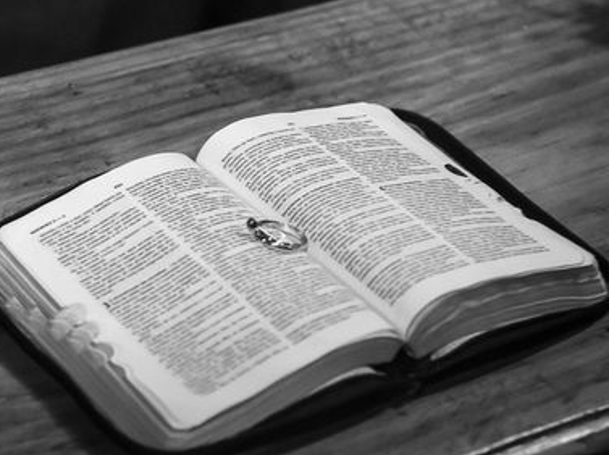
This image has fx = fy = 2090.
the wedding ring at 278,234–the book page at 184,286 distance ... 1.9 in
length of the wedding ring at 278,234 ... 0.9 in
